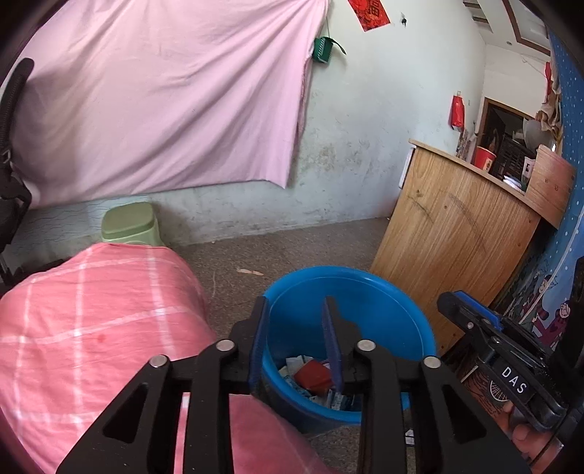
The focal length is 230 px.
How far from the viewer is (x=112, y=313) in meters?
0.17

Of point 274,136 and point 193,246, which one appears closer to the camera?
point 274,136

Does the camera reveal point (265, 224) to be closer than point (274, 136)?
No

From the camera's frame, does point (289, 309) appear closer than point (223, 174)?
Yes

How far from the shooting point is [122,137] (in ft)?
2.02

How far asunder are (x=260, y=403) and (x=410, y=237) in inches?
23.28

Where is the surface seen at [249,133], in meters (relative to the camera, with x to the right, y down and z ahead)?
(-0.199, -0.518, 0.921)

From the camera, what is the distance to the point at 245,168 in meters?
1.02

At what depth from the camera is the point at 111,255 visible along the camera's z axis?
23.3cm

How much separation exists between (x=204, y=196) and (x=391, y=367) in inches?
43.11

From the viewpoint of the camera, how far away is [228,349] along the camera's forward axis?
0.07 meters

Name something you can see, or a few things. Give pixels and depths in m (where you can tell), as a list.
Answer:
- small pale scrap [250, 272]: 1.052 m
- floor [292, 252]: 1.254 m
- pink checked bedding [91, 328]
- red packet [312, 376]: 0.415 m
- blue bucket [350, 292]: 0.400 m

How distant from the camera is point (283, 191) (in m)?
1.25

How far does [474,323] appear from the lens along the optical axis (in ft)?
0.36

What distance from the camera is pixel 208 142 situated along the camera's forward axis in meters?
0.83

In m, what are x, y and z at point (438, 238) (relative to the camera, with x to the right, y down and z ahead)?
(0.394, -0.021, 0.515)

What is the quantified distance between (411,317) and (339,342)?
0.31m

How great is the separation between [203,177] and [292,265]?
0.62 meters
